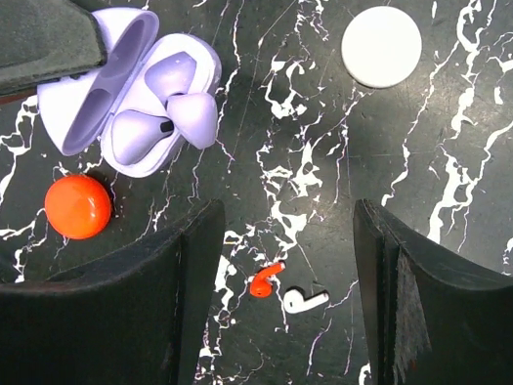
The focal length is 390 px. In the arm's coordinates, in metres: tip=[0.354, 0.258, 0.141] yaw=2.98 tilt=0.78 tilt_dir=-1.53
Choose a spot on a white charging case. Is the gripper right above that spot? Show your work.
White charging case: at (79, 106)
Where the gripper would land: (327, 165)
Offset right in the picture: about -0.044 m
Offset up in the picture: about 0.037 m
Picture right, in the arm's axes = (cos(yaw), sin(yaw)) = (cos(2.98), sin(2.98)) = (-0.987, 0.161)
Picture up, in the arm's axes = (-sin(yaw), cos(yaw)) = (-0.161, -0.987)
Move = offset right * picture right + offset up * picture up = -0.044 * (-0.987, 0.161) + 0.037 * (-0.161, -0.987) = (0.037, -0.044) m
New position = tip + move = (0.354, 0.258) + (0.037, -0.044) = (0.391, 0.214) m
Distance to move = sqrt(0.037^2 + (-0.044)^2) = 0.057 m
Lined up (within 0.02 m)? 0.057 >= 0.02, so no
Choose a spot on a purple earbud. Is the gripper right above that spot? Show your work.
Purple earbud: at (136, 130)
Where the gripper would land: (327, 165)
Offset right in the picture: about -0.036 m
Offset up in the picture: about 0.031 m
Picture right, in the arm's axes = (cos(yaw), sin(yaw)) = (cos(2.98), sin(2.98)) = (-0.987, 0.161)
Picture up, in the arm's axes = (-sin(yaw), cos(yaw)) = (-0.161, -0.987)
Move = offset right * picture right + offset up * picture up = -0.036 * (-0.987, 0.161) + 0.031 * (-0.161, -0.987) = (0.031, -0.036) m
New position = tip + move = (0.354, 0.258) + (0.031, -0.036) = (0.385, 0.222) m
Distance to move = sqrt(0.031^2 + (-0.036)^2) = 0.048 m
Lined up (within 0.02 m)? 0.048 >= 0.02, so no
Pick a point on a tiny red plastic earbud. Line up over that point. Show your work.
Tiny red plastic earbud: at (260, 286)
Where the gripper would land: (327, 165)
Offset right in the picture: about -0.048 m
Offset up in the picture: about -0.090 m
Picture right, in the arm's axes = (cos(yaw), sin(yaw)) = (cos(2.98), sin(2.98)) = (-0.987, 0.161)
Picture up, in the arm's axes = (-sin(yaw), cos(yaw)) = (-0.161, -0.987)
Move = offset right * picture right + offset up * picture up = -0.048 * (-0.987, 0.161) + (-0.090) * (-0.161, -0.987) = (0.062, 0.081) m
New position = tip + move = (0.354, 0.258) + (0.062, 0.081) = (0.416, 0.339) m
Distance to move = sqrt(0.062^2 + 0.081^2) = 0.102 m
Lined up already (within 0.02 m)? 0.102 >= 0.02, so no
